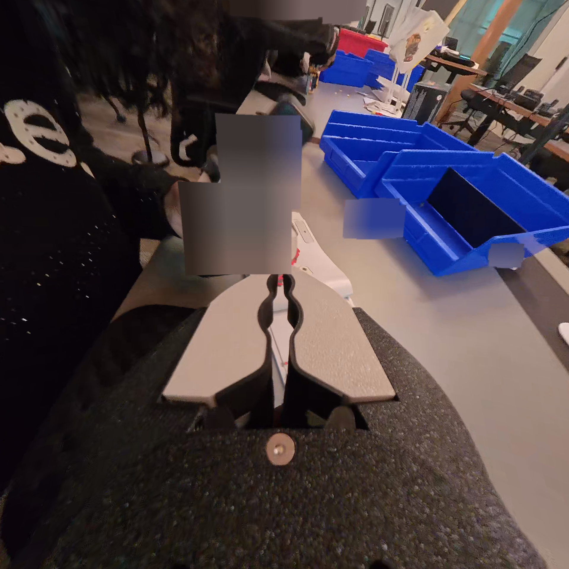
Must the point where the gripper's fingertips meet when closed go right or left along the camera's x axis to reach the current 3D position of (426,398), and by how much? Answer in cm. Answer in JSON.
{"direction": "right", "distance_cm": 4.0}

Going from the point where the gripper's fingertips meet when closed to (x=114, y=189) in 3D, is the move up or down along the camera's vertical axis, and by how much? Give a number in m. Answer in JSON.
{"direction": "up", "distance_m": 0.102}

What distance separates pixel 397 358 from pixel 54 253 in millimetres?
252

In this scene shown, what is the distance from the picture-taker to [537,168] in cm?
180.2

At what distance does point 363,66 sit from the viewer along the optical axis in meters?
1.17

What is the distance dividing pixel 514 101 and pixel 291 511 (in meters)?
3.09

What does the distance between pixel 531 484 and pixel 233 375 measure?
1.081 feet

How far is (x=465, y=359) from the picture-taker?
0.30 meters

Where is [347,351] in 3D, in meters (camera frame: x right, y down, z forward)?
(0.020, 0.022, 0.077)

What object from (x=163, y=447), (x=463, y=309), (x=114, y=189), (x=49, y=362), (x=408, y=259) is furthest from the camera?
(x=408, y=259)

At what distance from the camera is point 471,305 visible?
0.36 metres

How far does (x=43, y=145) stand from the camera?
18.7 centimetres

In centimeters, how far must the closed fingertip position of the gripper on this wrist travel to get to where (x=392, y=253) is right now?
32.7

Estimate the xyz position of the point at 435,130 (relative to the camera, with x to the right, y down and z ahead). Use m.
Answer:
(0.376, -0.383, 0.596)

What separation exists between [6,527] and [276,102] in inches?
13.55

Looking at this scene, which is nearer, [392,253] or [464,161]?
[392,253]

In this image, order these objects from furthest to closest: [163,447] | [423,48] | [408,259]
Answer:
[423,48] → [408,259] → [163,447]

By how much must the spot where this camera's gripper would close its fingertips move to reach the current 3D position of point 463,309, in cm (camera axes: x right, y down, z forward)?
(26.7, 4.6, 21.1)

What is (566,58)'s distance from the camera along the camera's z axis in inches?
144.41

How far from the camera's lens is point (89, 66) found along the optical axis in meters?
0.29

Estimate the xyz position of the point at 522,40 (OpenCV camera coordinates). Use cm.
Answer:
(390.1, -400.3, 391.1)

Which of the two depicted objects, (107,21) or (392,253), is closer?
(107,21)

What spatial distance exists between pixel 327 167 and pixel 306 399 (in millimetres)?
598

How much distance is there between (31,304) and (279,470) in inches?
8.85

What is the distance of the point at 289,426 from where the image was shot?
0.702ft

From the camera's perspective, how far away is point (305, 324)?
0.09 meters

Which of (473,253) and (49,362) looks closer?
(49,362)
